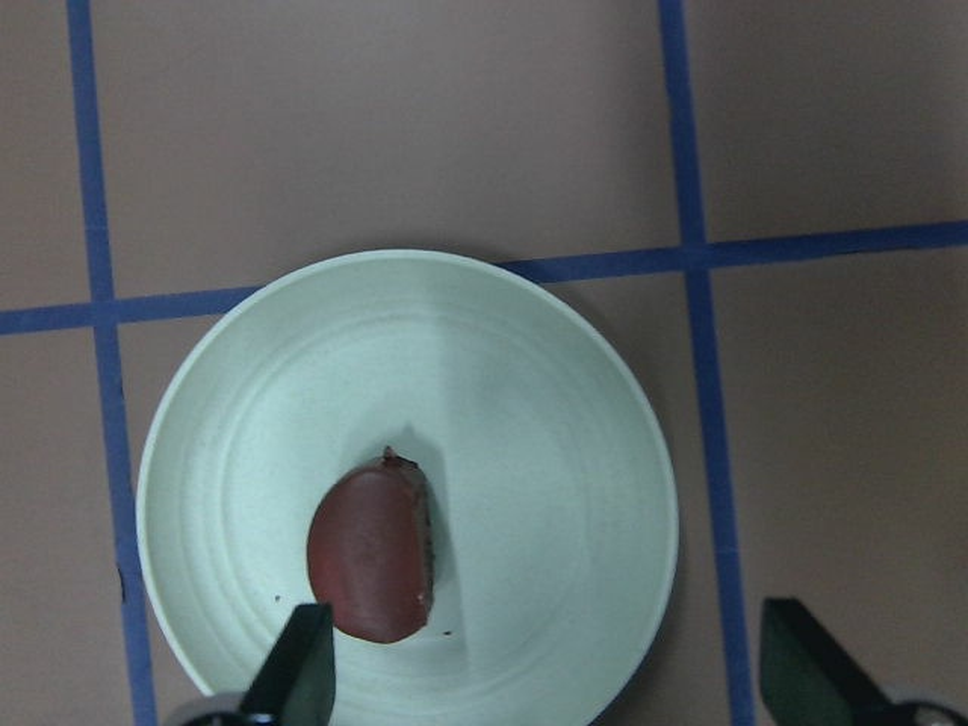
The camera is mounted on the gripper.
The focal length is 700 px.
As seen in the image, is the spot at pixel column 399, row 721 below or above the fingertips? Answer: Below
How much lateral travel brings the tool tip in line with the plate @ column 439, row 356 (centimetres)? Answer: Left by 3.2cm
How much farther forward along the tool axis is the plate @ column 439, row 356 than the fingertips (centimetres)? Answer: 12.1cm
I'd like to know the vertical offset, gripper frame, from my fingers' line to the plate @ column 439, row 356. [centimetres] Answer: Up by 4.9cm
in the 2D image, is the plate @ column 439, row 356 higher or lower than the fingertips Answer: Higher
